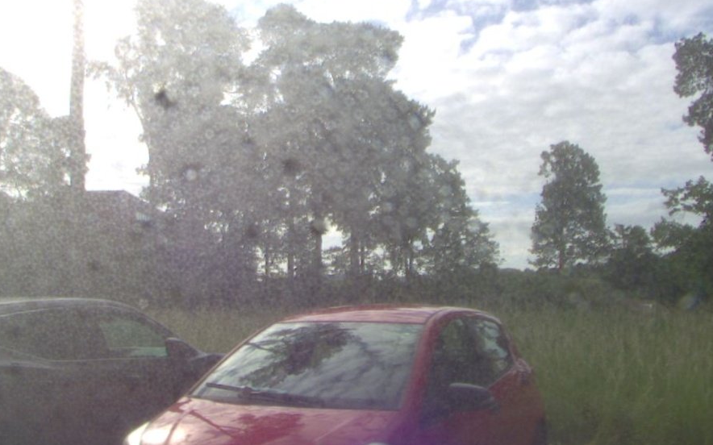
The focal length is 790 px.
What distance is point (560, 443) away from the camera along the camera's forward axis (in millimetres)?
7632

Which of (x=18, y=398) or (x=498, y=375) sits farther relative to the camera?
(x=498, y=375)

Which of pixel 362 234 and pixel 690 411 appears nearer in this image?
pixel 690 411

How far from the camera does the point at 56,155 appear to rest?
65135 mm

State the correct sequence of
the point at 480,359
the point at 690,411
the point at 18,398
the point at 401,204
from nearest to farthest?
the point at 18,398 → the point at 480,359 → the point at 690,411 → the point at 401,204

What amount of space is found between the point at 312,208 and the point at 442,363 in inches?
1810

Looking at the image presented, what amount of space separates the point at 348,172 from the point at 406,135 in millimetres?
5498

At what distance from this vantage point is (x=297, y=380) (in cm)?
576

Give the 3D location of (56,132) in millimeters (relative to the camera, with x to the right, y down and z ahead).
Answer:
(-25490, -7426, 65581)

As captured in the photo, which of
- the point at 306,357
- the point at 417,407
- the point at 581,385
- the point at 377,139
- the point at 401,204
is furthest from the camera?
the point at 377,139

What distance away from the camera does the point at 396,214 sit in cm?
4982

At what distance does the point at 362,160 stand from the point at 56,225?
86.0 feet

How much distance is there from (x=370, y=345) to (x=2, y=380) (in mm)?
3163

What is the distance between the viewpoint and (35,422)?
4.78 metres

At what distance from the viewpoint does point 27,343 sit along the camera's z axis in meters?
5.07

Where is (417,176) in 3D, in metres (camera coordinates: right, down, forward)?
(3.73, -2.80, 52.40)

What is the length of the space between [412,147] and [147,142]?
1698 cm

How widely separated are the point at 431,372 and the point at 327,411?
66 cm

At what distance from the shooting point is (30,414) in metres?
4.81

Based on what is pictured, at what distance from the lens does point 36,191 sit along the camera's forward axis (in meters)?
67.2

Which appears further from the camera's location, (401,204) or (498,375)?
(401,204)

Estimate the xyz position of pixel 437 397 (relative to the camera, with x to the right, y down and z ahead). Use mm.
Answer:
(449, 953, 4491)

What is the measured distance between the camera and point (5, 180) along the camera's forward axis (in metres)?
72.3
